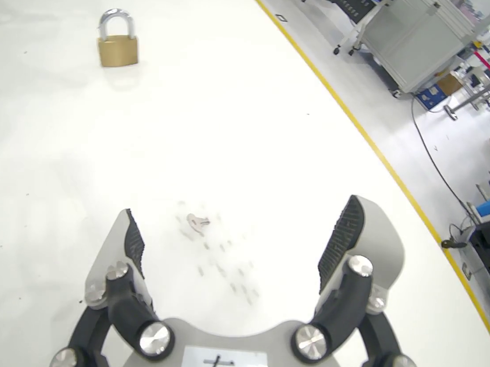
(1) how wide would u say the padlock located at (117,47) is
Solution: 43 mm
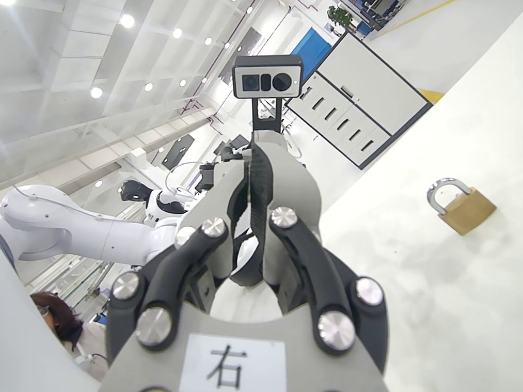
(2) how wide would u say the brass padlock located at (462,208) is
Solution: 43 mm
